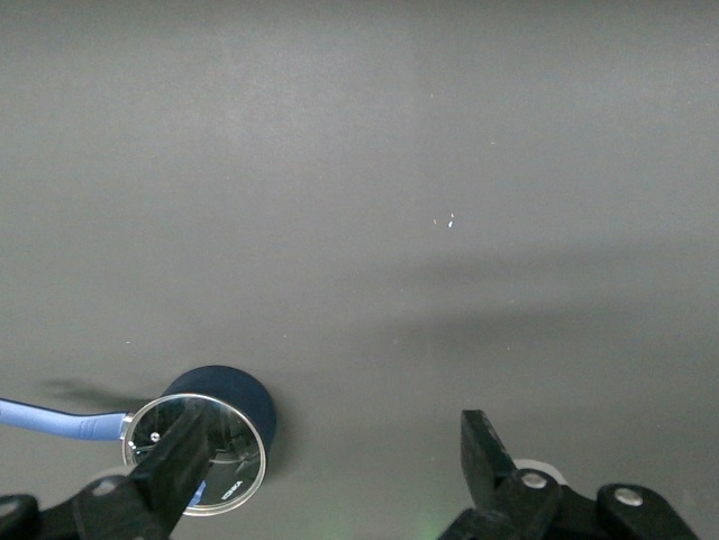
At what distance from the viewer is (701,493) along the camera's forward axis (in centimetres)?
61.6

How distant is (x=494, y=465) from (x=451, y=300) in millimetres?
444

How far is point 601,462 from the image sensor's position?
608 mm

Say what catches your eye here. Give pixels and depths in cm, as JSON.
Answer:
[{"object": "blue handle", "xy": [55, 419], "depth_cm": 52.2}]

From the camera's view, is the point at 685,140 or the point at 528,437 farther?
the point at 528,437

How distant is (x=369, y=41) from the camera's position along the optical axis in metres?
0.478

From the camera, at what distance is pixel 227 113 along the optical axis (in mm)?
499

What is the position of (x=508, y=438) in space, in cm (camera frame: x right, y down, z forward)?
(20.1, 22.6, 60.0)

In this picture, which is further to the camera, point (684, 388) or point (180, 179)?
point (684, 388)

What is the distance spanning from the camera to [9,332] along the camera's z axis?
0.573 meters

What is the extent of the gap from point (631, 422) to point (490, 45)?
1.709 ft

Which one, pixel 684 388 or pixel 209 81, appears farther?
pixel 684 388

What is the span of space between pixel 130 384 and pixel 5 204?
27.2 cm

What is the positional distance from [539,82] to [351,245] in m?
0.283

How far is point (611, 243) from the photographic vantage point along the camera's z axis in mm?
530

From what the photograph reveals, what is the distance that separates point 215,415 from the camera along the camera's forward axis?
20.59 inches

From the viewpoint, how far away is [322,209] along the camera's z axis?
0.526 metres

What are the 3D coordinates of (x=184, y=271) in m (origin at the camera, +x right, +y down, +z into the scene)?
(-0.225, -0.004, 0.548)
